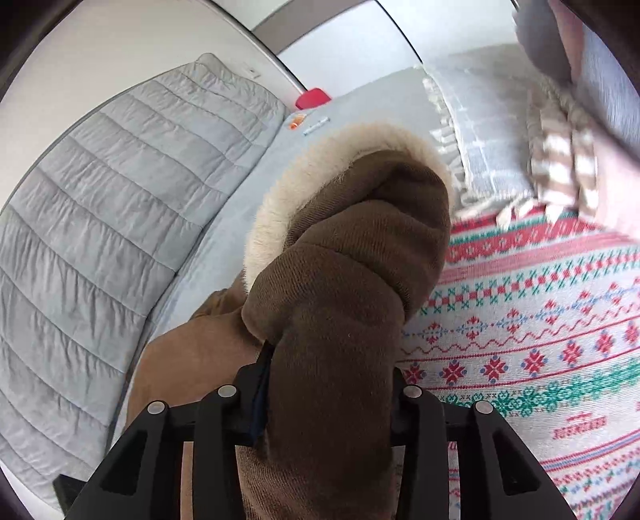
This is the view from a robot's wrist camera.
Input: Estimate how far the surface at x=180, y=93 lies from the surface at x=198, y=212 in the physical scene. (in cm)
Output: 54.7
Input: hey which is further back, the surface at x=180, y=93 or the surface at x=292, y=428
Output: surface at x=180, y=93
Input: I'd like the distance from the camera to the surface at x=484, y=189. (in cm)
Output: 20.2
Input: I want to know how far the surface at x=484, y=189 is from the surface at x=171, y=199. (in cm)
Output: 71.7
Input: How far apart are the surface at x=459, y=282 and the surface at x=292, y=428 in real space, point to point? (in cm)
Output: 16.7
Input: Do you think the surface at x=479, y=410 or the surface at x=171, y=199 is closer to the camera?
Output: surface at x=479, y=410
